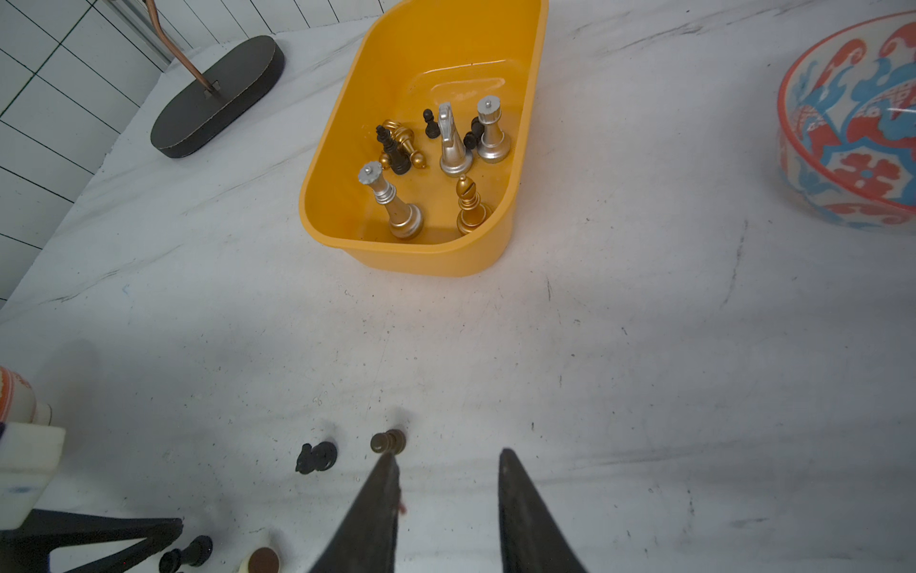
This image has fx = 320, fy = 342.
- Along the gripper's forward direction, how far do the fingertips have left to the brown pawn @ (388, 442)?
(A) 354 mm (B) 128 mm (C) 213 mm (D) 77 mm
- D
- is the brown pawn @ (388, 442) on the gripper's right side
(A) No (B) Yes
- A
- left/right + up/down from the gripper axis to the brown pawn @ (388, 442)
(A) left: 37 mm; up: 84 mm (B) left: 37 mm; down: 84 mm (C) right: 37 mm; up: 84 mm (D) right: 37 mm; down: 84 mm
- B
